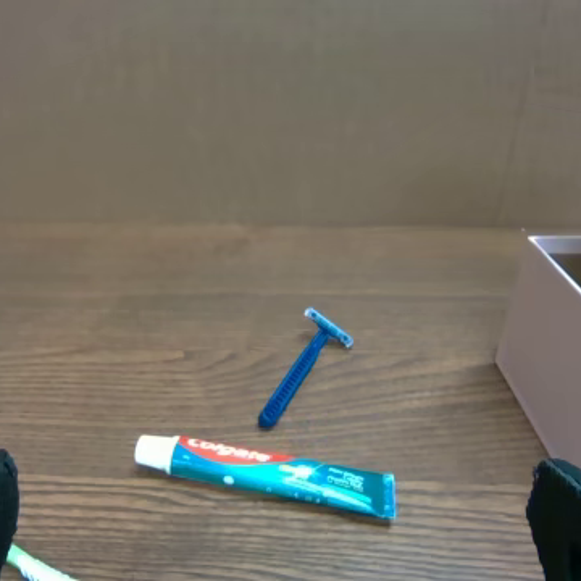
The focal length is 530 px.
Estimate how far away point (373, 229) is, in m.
0.603
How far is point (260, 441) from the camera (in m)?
0.323
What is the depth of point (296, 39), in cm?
51.4
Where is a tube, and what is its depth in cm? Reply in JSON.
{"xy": [202, 460], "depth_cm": 28.6}
